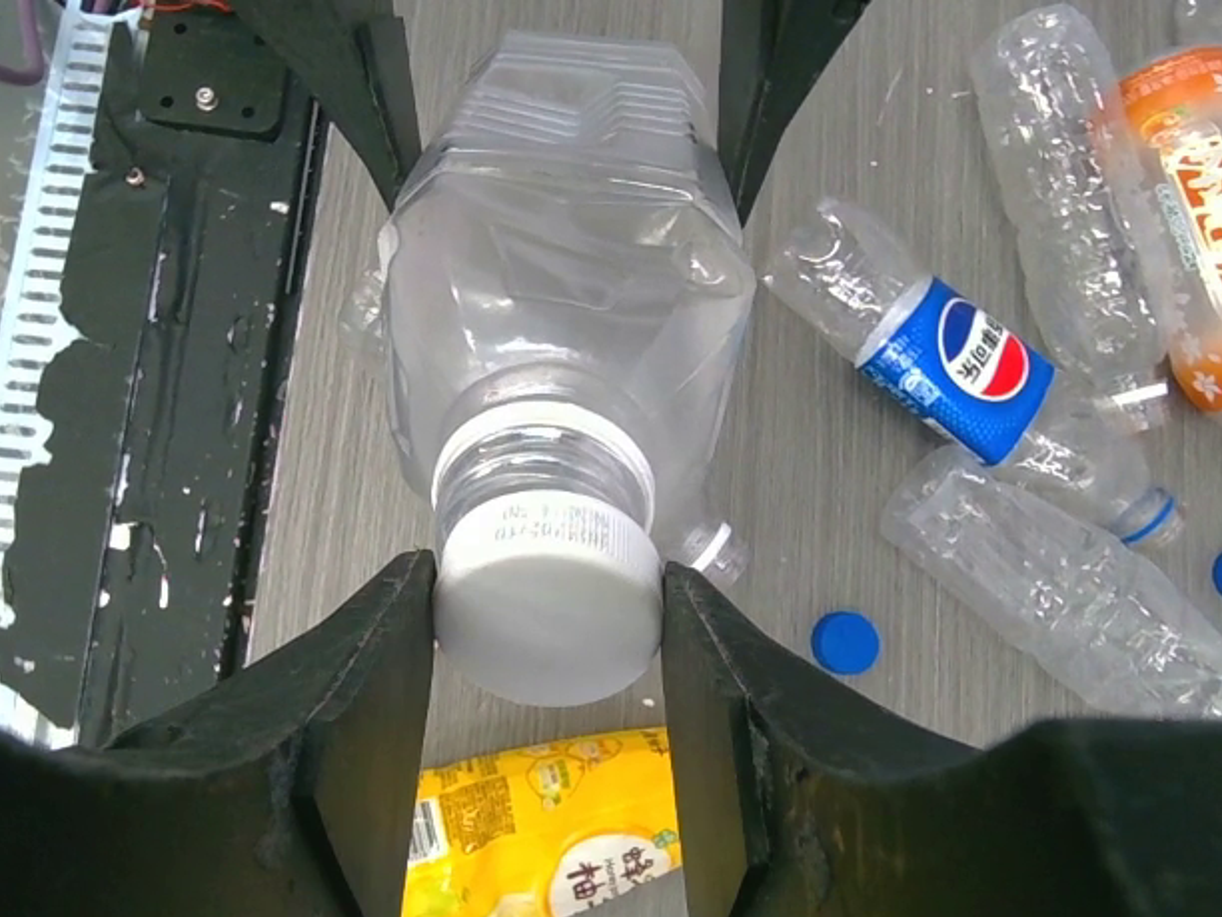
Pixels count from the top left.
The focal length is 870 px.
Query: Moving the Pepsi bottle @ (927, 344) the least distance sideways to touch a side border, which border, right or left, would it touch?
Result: right
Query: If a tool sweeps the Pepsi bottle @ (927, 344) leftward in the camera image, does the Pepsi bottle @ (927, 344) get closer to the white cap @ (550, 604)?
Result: yes
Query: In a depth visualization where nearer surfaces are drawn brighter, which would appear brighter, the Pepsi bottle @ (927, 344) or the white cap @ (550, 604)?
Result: the white cap
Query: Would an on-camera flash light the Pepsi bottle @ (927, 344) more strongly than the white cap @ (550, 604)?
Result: no
